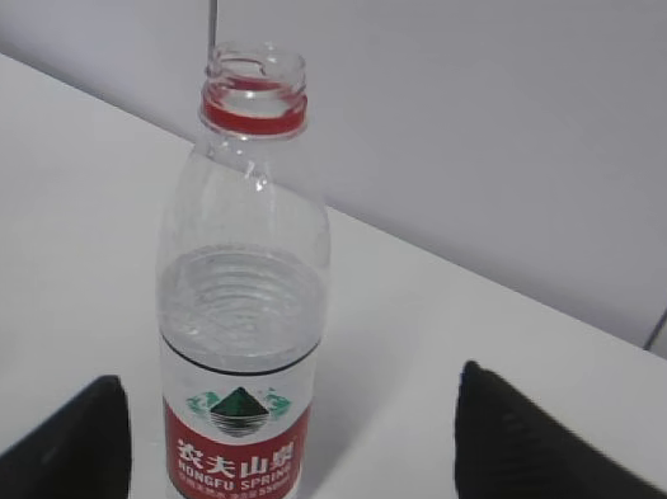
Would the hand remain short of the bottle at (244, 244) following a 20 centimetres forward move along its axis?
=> No
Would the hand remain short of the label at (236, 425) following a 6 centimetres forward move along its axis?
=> Yes
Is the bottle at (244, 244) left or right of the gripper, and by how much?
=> For the fingers to line up with the bottle at (244, 244), the hand should shift 1.4 centimetres left.
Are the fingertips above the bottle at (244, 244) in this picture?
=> No.
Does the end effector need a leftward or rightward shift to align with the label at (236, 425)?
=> With the gripper as reference, the label at (236, 425) sits to the left.
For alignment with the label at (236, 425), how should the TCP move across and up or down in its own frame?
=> The sideways and vertical offset from the gripper's axis to the label at (236, 425) is 1.9 centimetres left and 6.8 centimetres down.
